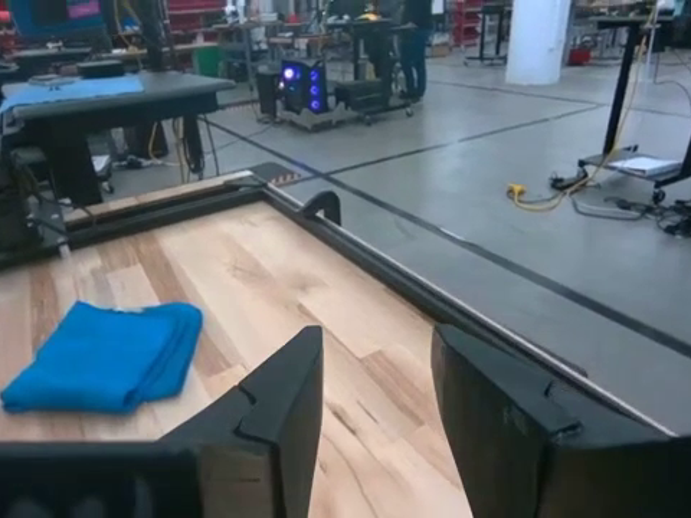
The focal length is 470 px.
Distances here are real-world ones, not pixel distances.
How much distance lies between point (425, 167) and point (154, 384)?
3.546m

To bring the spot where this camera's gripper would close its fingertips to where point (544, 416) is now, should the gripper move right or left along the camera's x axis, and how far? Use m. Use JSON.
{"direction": "right", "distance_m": 0.020}

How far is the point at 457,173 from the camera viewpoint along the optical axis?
11.879 ft

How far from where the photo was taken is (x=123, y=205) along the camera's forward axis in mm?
781

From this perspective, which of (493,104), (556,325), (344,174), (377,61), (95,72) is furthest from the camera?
(493,104)

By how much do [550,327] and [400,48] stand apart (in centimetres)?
406.4

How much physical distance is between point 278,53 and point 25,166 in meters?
5.429

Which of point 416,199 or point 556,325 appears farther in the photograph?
point 416,199

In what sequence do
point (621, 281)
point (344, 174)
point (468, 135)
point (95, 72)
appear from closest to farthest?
1. point (95, 72)
2. point (621, 281)
3. point (344, 174)
4. point (468, 135)

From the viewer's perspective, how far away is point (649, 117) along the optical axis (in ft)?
14.160

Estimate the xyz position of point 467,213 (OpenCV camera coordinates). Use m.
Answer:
(0.761, -0.284, 2.958)

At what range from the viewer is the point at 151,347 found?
0.440m

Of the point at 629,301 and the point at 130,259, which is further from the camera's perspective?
the point at 629,301

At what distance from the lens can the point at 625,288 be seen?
217.0cm

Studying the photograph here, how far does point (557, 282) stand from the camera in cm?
224.1

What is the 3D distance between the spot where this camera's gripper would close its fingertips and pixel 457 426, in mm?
27

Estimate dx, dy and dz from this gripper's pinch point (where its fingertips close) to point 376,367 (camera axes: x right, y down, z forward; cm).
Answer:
(2.0, 7.9, 31.6)

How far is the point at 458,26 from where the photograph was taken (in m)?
6.518

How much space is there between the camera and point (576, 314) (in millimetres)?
2018

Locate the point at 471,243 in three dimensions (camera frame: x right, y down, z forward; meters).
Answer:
(0.695, -0.084, 2.608)

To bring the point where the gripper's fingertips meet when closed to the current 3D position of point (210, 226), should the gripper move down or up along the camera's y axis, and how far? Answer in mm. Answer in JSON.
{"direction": "up", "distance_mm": 69}

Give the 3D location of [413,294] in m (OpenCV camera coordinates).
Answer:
(0.075, 0.039, 0.516)

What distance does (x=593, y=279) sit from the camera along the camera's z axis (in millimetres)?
2242

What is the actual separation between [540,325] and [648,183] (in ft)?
6.529

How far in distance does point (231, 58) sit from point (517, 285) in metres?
4.847

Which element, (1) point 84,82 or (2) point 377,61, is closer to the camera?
(1) point 84,82

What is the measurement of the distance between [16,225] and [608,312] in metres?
2.112
